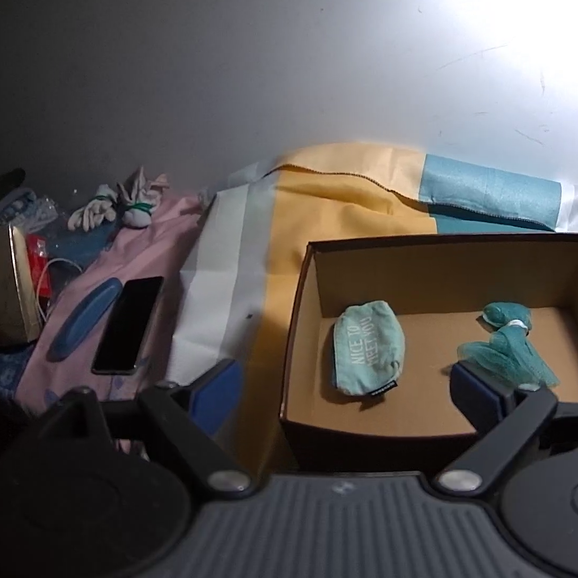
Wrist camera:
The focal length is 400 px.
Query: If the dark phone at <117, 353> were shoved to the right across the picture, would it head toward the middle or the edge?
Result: The middle
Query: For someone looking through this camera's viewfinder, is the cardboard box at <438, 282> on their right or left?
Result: Right
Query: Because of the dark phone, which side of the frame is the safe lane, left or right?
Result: Right
